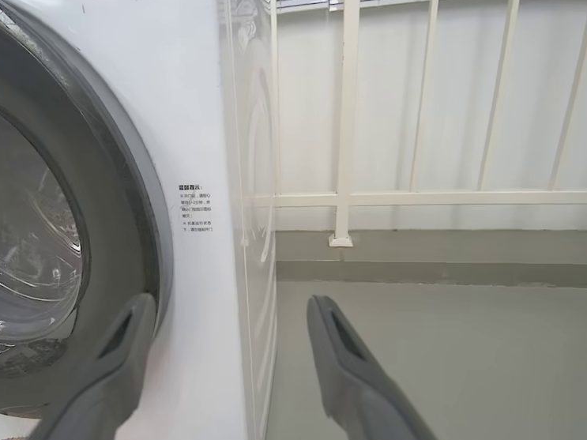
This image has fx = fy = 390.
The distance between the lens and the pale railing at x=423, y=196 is 53 inches.
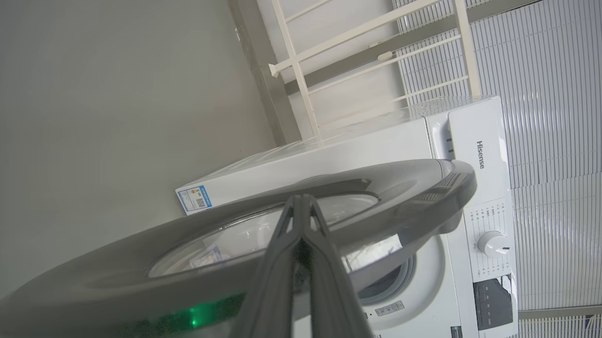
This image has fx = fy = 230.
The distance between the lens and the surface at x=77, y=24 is 22 inches.
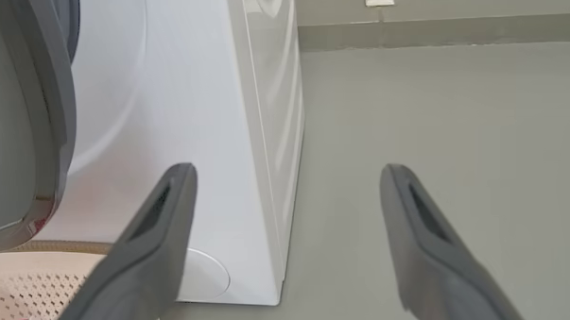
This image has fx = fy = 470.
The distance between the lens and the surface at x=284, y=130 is 26 inches.
